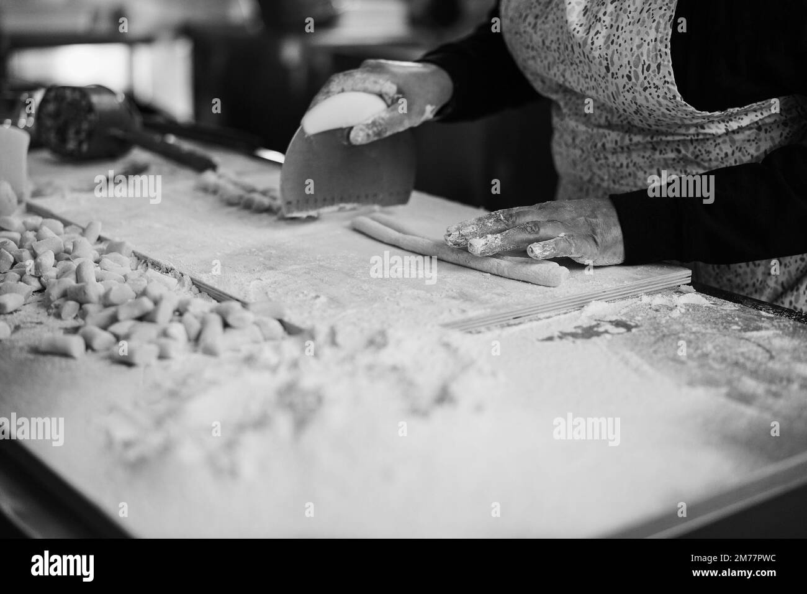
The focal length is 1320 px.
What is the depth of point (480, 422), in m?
0.94
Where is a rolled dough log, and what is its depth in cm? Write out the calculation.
Pixel: (459, 255)
Opposite edges: (352, 223), (562, 281)
Size in the image = sqrt((562 - 352)^2 + (281 - 223)^2) = 218 px
Actual size: about 19.8 cm
Distance from the camera = focal length * actual size / size in the image = 1320 * 19.8 / 218 = 119.9 cm
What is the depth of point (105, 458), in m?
0.90
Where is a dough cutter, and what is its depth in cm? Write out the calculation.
Pixel: (344, 172)
Opposite edges: (280, 180), (414, 164)
Size in the image = sqrt((414 - 280)^2 + (180 - 164)^2) = 135 px
Actual size: about 13.8 cm
Distance from the camera = focal length * actual size / size in the image = 1320 * 13.8 / 135 = 134.9 cm
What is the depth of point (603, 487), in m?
0.89
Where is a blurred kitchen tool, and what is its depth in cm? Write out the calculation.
Pixel: (102, 127)
Opposite edges: (40, 107), (215, 164)
Size in the image = sqrt((215 - 40)^2 + (164 - 107)^2) = 184 px
Actual size: about 22.4 cm
Distance from the camera = focal length * actual size / size in the image = 1320 * 22.4 / 184 = 160.7 cm
